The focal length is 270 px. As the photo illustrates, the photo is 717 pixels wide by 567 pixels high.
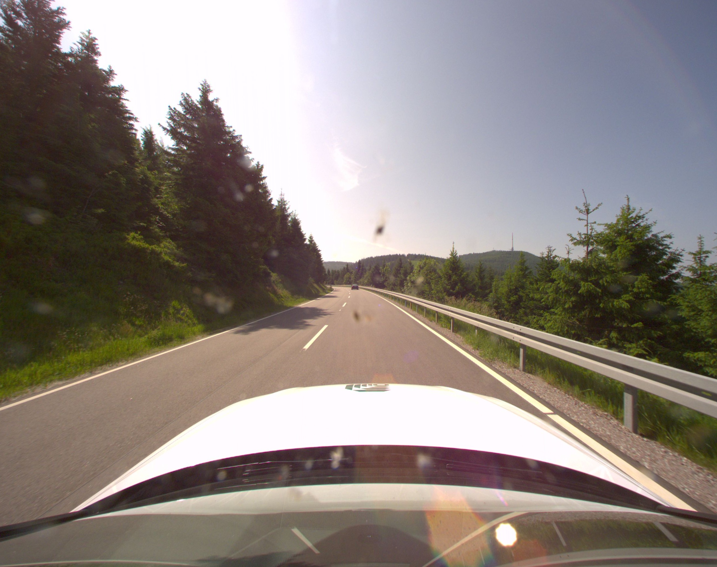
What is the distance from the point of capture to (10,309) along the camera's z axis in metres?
6.69

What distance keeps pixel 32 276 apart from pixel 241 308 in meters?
9.36

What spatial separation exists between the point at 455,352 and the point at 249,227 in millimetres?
17677

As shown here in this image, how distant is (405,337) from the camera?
755cm

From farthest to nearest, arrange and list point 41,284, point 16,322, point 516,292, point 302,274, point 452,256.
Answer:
point 302,274
point 516,292
point 452,256
point 41,284
point 16,322

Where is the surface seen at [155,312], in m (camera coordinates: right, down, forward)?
(-8.10, 1.17, 10.42)

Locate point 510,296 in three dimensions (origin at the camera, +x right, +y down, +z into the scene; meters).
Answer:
(16.92, 1.65, 30.94)

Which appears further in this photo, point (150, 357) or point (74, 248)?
point (74, 248)

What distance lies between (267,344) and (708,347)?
522 inches

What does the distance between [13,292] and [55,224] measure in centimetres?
381

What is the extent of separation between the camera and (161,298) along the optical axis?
11.5 m

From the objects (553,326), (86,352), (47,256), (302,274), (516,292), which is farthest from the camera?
(302,274)

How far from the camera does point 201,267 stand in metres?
16.7

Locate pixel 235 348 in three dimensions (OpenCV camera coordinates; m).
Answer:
(-3.23, 1.66, 6.75)

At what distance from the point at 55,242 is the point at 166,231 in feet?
49.9

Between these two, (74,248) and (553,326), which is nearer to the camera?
(74,248)

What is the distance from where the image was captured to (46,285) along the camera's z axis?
7.99 metres

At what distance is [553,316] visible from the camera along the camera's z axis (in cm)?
1160

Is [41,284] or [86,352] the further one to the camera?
[41,284]

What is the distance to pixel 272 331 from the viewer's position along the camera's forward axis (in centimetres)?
930

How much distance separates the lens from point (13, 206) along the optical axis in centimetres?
1017

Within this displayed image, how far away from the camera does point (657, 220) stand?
44.4ft

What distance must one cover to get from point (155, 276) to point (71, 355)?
588cm
